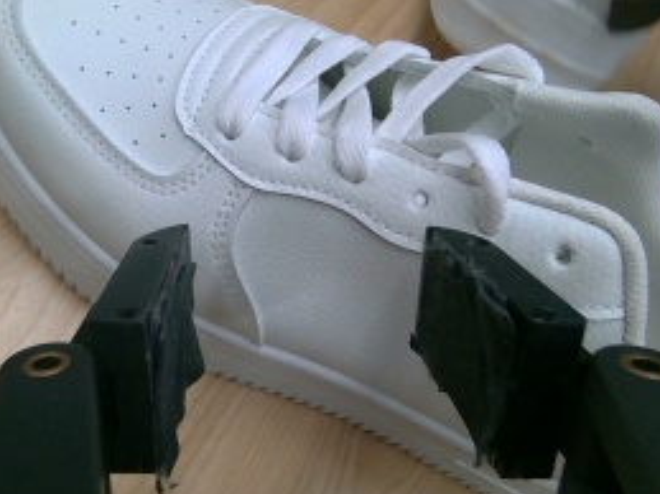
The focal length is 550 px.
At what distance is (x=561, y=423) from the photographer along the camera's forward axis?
0.265 feet

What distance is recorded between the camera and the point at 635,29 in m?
0.219

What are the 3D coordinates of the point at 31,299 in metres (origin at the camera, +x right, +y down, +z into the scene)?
(-0.092, 0.016, 0.159)

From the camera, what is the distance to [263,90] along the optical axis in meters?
0.142

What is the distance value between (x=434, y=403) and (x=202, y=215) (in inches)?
3.21

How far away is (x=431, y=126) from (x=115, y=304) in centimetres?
10.4

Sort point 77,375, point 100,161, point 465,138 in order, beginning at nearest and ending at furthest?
point 77,375 < point 465,138 < point 100,161

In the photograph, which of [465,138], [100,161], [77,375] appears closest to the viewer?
[77,375]

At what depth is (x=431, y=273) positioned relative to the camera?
0.105 m

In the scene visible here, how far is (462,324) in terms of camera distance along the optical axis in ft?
0.306

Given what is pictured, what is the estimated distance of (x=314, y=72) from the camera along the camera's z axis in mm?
143

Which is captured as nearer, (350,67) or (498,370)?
(498,370)

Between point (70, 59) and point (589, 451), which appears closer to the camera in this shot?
point (589, 451)

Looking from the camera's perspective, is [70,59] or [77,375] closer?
[77,375]

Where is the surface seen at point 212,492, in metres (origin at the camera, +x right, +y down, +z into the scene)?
(-0.035, 0.074, 0.159)

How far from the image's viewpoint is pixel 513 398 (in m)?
0.080

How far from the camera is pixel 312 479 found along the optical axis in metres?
0.175

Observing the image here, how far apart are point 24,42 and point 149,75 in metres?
0.036

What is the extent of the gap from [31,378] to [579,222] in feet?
0.332

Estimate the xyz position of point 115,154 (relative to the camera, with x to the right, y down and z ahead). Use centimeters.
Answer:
(-5.7, -2.5, 14.0)

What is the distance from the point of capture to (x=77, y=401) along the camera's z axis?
6.0 centimetres

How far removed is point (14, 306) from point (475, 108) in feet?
0.467

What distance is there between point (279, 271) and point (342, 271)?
1.7 centimetres
